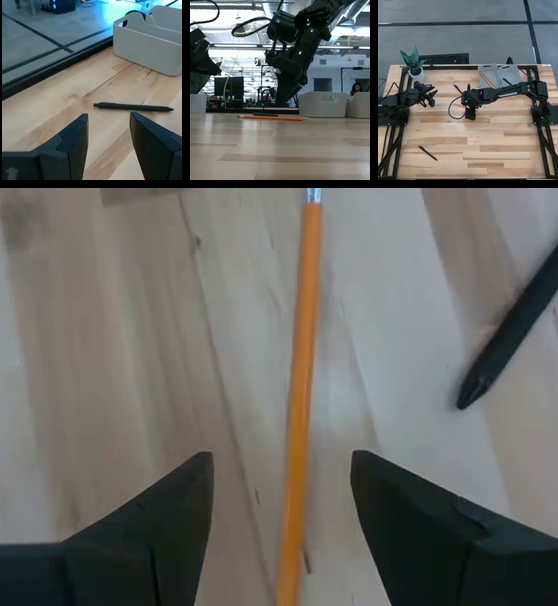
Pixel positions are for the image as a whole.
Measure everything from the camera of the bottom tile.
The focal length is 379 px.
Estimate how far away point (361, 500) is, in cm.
9.9
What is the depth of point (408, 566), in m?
0.08
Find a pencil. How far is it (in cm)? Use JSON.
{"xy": [300, 397], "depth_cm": 14.7}
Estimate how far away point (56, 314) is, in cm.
15.3
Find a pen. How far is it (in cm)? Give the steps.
Location: (540, 287)
Edge pixels: (524, 289), (547, 305)
Size in the image = sqrt((547 - 524)^2 + (305 - 289)^2) = 28 px
Real size ≈ 1.0 cm
Depth = focal length * real size / size in the image = 379 * 1.0 / 28 = 13.5 cm
